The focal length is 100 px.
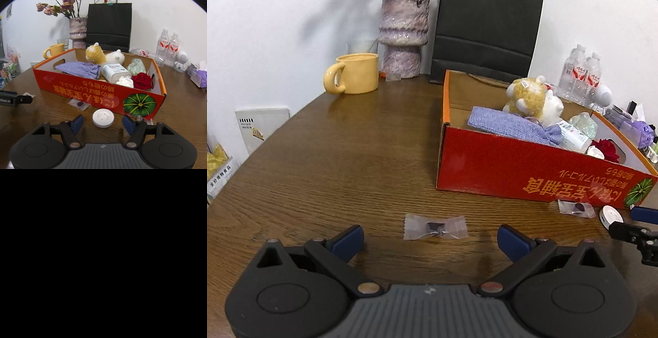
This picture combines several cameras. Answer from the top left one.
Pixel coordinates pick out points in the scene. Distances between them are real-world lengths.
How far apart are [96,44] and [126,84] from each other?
15.9cm

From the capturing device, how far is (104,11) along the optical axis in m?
0.384

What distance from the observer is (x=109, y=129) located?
0.167 m

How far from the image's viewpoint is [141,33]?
486 mm

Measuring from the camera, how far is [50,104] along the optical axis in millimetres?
210

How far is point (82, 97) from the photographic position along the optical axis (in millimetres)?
202

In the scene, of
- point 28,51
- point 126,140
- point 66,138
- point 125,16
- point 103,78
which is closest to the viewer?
point 66,138

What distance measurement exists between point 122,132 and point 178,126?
0.141 meters

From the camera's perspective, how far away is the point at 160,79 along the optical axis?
0.180 m

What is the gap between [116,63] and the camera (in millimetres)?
308

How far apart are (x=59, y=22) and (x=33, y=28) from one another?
447 mm

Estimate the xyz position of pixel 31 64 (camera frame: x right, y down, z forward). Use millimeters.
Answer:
(-1011, -412, 1013)

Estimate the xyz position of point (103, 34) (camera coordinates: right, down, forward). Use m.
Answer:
(0.000, -0.326, 0.467)

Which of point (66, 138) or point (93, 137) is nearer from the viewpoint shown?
point (66, 138)

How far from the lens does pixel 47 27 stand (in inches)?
25.18

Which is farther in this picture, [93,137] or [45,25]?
[45,25]

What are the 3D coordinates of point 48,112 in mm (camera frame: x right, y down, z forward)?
(-125, 43, 189)

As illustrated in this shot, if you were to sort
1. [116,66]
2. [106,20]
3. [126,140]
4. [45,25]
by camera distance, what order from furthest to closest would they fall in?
[45,25] > [106,20] > [116,66] > [126,140]

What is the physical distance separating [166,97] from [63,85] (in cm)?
28.6

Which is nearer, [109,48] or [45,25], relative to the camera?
[109,48]

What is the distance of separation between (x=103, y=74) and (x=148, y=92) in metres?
0.177

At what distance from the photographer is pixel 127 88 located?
0.488ft

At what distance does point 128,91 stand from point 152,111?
0.061 metres
